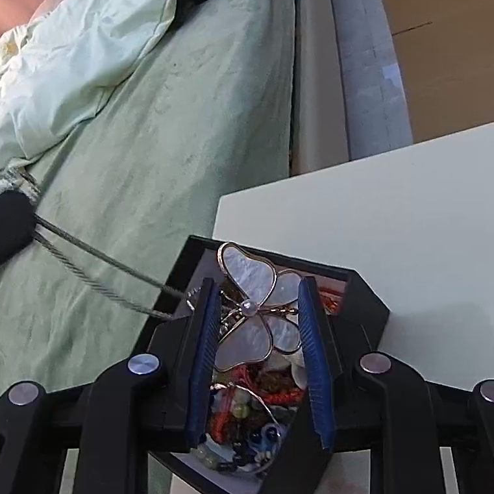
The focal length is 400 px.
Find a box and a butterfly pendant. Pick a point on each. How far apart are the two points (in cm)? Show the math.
Box: at (285, 489), depth ≈ 13.6 cm
Butterfly pendant: at (260, 324), depth ≈ 12.9 cm
Difference across the image ≈ 8.4 cm
Depth difference = 13.6 − 12.9 = 0.7 cm
Distance = √(difference across the image² + depth difference²) = √(8.4² + 0.7²) = 8.4 cm
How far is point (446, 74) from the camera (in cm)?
84.3
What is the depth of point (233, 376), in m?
0.183
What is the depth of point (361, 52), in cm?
106.3
